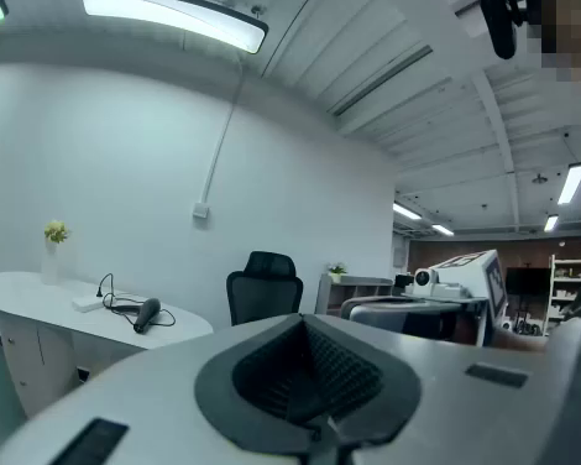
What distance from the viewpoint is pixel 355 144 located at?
1.761 metres

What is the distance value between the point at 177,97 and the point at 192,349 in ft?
5.312

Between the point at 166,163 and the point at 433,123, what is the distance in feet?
7.768

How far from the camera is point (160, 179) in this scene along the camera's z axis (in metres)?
1.035

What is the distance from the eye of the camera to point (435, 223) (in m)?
3.623

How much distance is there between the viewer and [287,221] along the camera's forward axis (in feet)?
4.622

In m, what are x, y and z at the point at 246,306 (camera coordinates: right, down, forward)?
(-0.271, 0.453, 1.102)

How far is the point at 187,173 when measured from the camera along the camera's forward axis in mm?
1109

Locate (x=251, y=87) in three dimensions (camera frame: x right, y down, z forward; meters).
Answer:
(-0.338, -1.199, 1.288)

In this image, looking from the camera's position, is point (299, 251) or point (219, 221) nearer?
point (219, 221)

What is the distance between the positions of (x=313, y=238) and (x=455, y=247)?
4.706 meters

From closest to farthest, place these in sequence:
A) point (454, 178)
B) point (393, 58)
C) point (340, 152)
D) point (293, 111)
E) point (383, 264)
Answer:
point (393, 58) → point (293, 111) → point (340, 152) → point (383, 264) → point (454, 178)

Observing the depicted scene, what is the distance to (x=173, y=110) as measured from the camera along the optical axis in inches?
41.32

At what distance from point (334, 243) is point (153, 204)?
138.6 centimetres

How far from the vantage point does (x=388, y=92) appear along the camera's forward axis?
1.156 m

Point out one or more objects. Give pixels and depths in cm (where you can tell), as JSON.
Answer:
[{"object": "strip", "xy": [89, 306]}, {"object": "dryer", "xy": [147, 313], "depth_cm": 66.4}]

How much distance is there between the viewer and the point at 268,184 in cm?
135.0

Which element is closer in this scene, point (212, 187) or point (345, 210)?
point (212, 187)
